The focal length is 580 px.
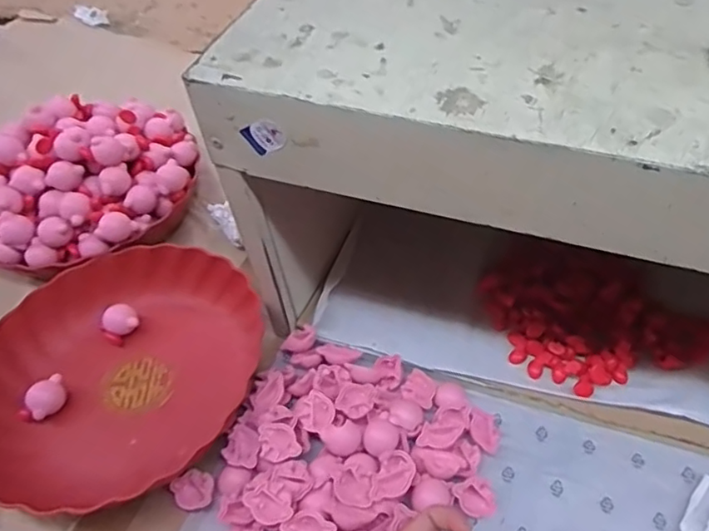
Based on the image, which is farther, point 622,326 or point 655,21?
point 622,326

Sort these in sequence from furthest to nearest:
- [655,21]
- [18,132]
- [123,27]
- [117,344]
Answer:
1. [123,27]
2. [18,132]
3. [117,344]
4. [655,21]

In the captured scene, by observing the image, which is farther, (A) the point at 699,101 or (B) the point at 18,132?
(B) the point at 18,132

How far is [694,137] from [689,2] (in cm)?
14.4

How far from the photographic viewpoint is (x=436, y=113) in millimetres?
302

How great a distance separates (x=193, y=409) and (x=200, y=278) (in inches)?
5.13

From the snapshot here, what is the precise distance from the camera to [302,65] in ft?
1.12

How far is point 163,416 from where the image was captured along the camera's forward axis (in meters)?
0.53

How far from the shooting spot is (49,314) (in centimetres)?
57.6

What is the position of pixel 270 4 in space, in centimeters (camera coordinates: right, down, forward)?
(-5.4, -17.1, 38.6)

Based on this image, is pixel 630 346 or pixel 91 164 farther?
pixel 91 164

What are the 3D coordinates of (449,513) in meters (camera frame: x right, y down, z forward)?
(0.062, 0.158, 0.366)

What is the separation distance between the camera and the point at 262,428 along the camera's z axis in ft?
1.54

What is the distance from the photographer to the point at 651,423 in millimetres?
449

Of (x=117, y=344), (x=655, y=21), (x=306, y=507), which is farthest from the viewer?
(x=117, y=344)

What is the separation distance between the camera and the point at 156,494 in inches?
18.65

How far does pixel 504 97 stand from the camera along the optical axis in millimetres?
304

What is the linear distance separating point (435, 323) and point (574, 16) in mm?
292

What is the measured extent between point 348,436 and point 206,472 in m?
0.11

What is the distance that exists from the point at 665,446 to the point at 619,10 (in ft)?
1.10

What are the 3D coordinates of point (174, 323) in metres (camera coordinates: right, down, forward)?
(-0.172, 0.056, 0.585)

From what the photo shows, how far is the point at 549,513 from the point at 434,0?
0.38 m

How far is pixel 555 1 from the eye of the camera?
0.36m
